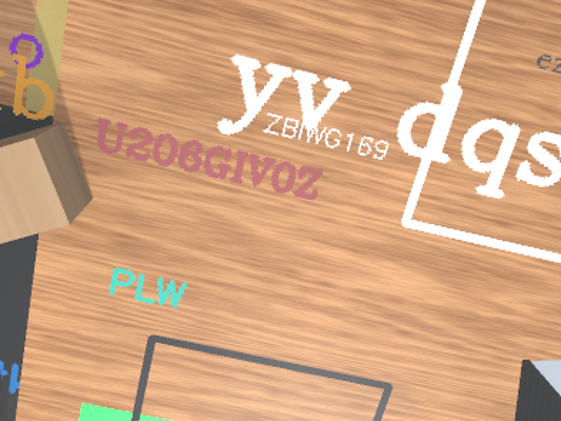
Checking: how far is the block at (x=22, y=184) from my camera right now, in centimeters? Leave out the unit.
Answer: 18.4
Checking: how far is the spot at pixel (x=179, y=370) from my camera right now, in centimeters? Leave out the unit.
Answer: 24.0
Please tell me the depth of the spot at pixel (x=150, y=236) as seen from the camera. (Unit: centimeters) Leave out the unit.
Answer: 22.2
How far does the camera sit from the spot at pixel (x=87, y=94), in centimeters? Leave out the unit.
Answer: 20.5
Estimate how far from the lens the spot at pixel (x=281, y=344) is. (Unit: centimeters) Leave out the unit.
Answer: 23.8
